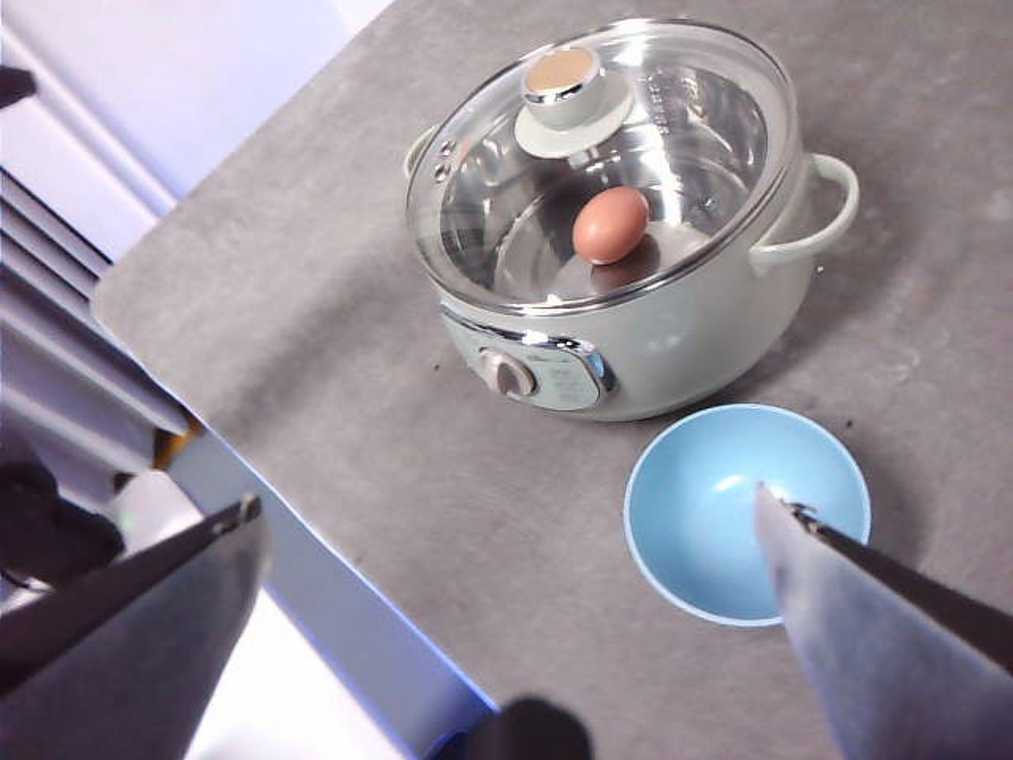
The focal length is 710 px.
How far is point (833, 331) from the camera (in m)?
0.463
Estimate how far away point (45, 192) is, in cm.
133.7
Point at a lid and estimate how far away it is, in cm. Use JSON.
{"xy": [670, 110], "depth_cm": 48.0}
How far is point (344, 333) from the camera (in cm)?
62.8
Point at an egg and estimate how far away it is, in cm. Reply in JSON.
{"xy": [610, 225], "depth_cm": 46.5}
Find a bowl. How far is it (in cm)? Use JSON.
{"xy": [690, 486], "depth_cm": 41.7}
